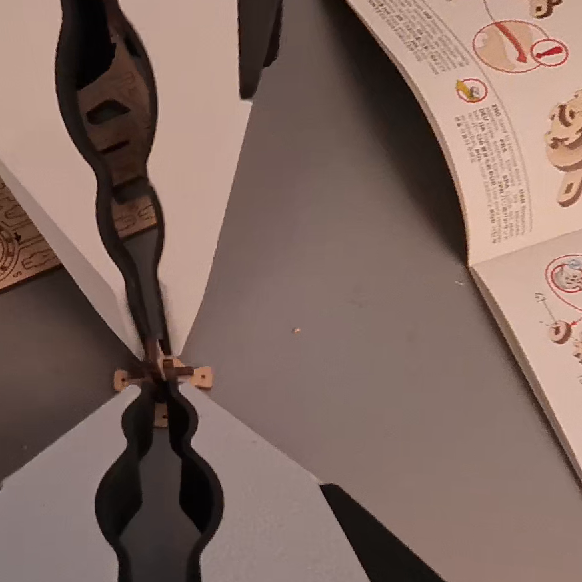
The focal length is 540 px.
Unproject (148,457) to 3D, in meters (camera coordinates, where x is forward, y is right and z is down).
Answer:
(0.145, -0.041, 0.047)

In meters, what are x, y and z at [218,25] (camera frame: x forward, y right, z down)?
(0.127, -0.017, -0.052)

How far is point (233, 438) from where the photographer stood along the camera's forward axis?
0.105m

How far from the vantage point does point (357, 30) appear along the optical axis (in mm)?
229

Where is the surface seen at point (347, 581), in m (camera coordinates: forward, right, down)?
(0.073, 0.008, 0.042)

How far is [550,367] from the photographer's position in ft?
0.575

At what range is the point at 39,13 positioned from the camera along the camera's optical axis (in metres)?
0.120

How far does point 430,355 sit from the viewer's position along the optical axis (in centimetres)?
17.4

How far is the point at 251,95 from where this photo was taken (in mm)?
131

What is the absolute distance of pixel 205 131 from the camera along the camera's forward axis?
0.131 meters

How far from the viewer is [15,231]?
6.66 inches

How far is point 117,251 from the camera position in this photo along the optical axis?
138 mm
